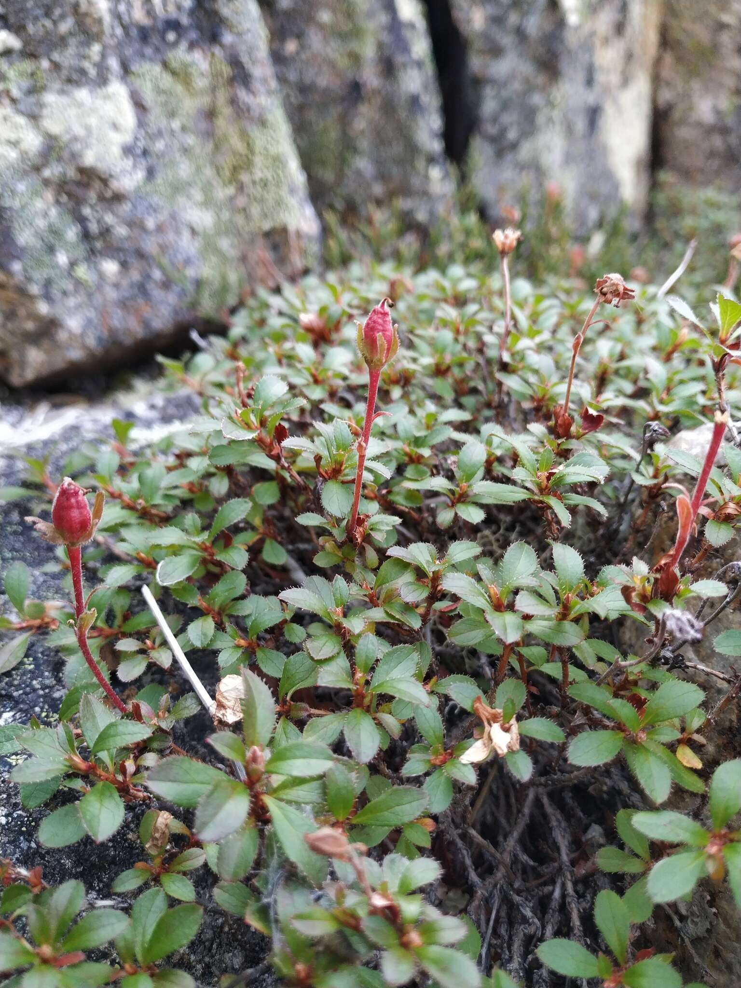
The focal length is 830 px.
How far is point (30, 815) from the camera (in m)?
0.14
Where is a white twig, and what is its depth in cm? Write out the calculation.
Pixel: (179, 652)
Edge pixels: (142, 587), (212, 715)
Size in pixels = √((212 − 142)² + (715 − 587)²) = 146 px
Physical size ≈ 2.5 cm
Depth = focal length × physical size / size in pixels = 830 × 2.5 / 146 = 14.2 cm
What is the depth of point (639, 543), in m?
0.18
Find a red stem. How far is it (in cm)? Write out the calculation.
Pixel: (363, 446)
Edge pixels: (351, 538), (375, 372)
Size in pixels = √((375 − 351)² + (538 − 372)²) = 168 px
Physical size ≈ 2.8 cm
Depth = focal length × physical size / size in pixels = 830 × 2.8 / 168 = 13.8 cm
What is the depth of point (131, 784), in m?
0.14
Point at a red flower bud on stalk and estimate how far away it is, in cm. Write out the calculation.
Pixel: (376, 360)
Edge pixels: (352, 538), (383, 298)
Size in pixels = √((383 − 352)² + (538 − 298)²) = 242 px
Physical size ≈ 3.8 cm
Depth = focal length × physical size / size in pixels = 830 × 3.8 / 242 = 13.0 cm
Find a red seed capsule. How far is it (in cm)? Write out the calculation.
Pixel: (377, 337)
Edge pixels: (374, 369), (383, 298)
Size in pixels = √((383 − 374)² + (369 − 298)²) = 72 px
Physical size ≈ 1.1 cm
Depth = focal length × physical size / size in pixels = 830 × 1.1 / 72 = 12.7 cm
